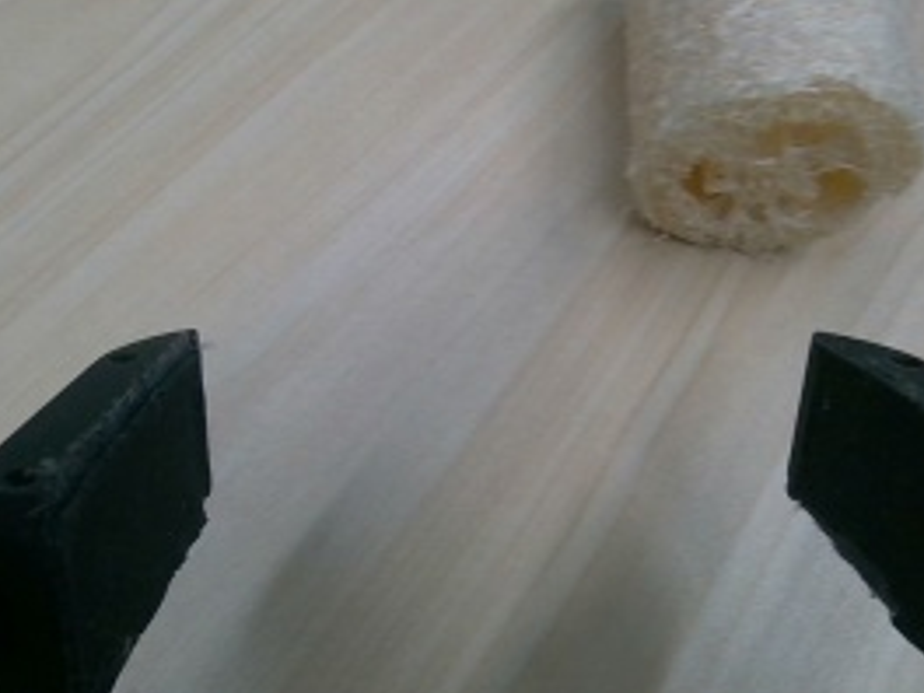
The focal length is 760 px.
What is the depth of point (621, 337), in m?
0.144
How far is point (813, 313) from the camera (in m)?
0.148
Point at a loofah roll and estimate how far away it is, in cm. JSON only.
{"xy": [775, 110], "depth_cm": 11.7}
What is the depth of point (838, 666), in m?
0.117
